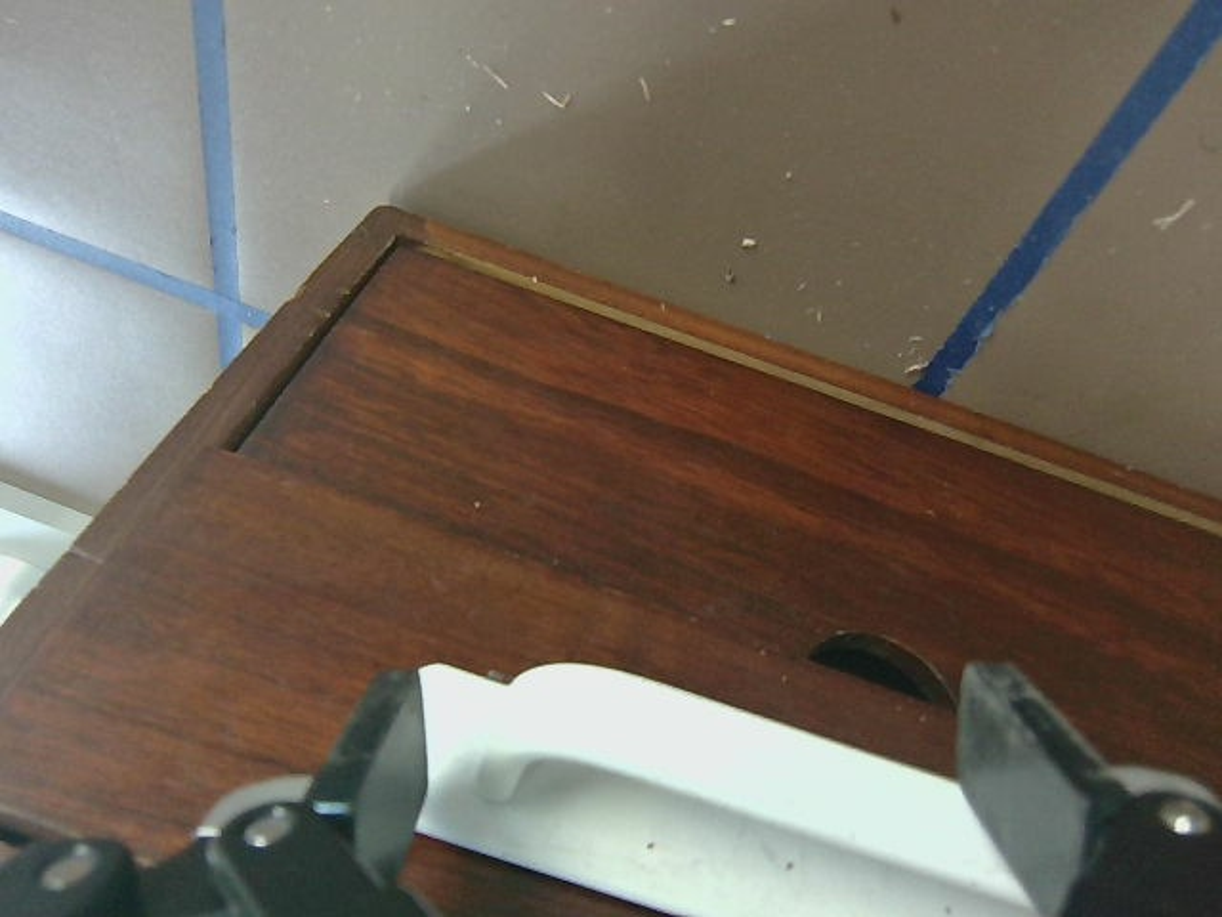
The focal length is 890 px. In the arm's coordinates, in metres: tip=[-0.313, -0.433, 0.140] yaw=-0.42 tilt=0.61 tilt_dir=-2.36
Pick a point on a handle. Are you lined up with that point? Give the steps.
Handle: pixel (764, 767)
Where the gripper would land if it went straight down: (792, 251)
Error right in the image ≈ 0.016 m, ignoring height (the point only appears left of the landing spot because of the viewpoint)
Error up in the image ≈ -0.023 m
Image right, in the arm's axes = (cos(yaw), sin(yaw)) = (cos(-0.42), sin(-0.42)) = (0.913, -0.408)
Image up, in the arm's axes = (-sin(yaw), cos(yaw)) = (0.408, 0.913)
Move = error right × image right + error up × image up = 0.016 × (0.913, -0.408) + (-0.023) × (0.408, 0.913) = (0.005, -0.028) m
New position = tip + move = (-0.313, -0.433) + (0.005, -0.028) = (-0.308, -0.461) m
Length of the move = √(0.005² + (-0.028)²) = 0.028 m
Lined up (within 0.02 m)? 0.028 ≥ 0.02, so no
